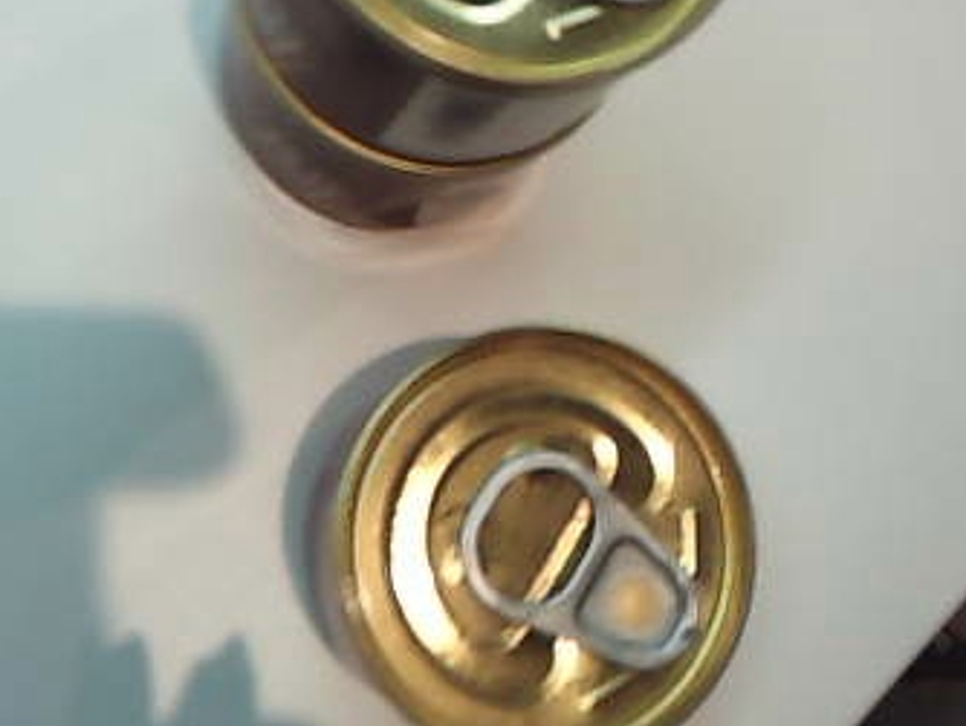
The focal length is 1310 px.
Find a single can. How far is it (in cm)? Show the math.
Pixel: (550, 548)
Opposite edges: (383, 397), (702, 700)
Size in pixels = sqrt((702 - 383)^2 + (700 - 397)^2) = 440 px
Physical size ≈ 5.4 cm
Depth = focal length * physical size / size in pixels = 1310 * 5.4 / 440 = 16.1 cm
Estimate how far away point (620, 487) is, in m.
0.165
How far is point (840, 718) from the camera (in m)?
0.205
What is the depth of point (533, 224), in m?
0.207
